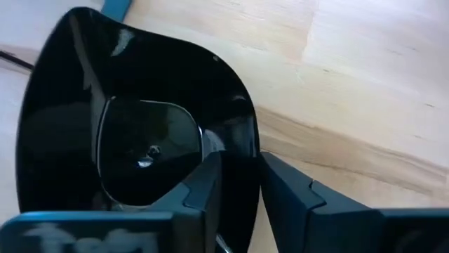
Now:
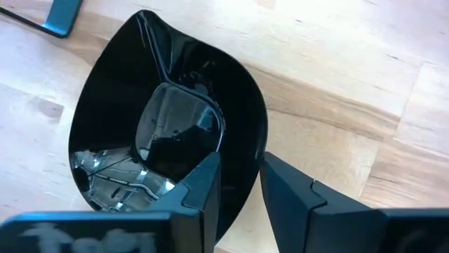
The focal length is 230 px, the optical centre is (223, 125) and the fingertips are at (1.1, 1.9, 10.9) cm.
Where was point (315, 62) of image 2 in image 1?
[345, 111]
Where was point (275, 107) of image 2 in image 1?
[301, 157]
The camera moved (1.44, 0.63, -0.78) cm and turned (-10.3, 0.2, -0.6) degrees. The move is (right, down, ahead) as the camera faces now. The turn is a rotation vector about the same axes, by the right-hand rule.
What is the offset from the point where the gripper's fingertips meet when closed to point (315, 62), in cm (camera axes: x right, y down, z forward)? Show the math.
In image 1: (345, 111)
Lens distortion: small
Corrected for the turn = (345, 111) rotated by (10.3, -0.2, 0.6) degrees = (348, 70)
Parallax in x = 348 - 315 = 33 px
Pixels from centre = 348 - 223 = 125 px
Depth = (focal length · move right - pixels from centre · move ahead) / parallax = (230 · 1.44 - 125 · (-0.78)) / 33 = (331.2 - (-97.5)) / 33 = 428.7 / 33 = 13.0 cm
Right of the camera = (x - centre x) · depth / focal length = (315 - 223) · 13.0 / 230 = 5.2 cm
Down from the camera = (y - centre y) · depth / focal length = (62 - 125) · 13.0 / 230 = -3.6 cm
From the fingertips = (right, down, depth) - fingertips = (5.2, -3.6, 13.0) - (1.1, 1.9, 10.9) = (4.1, -5.5, 2.1) cm
Between the fingers? no
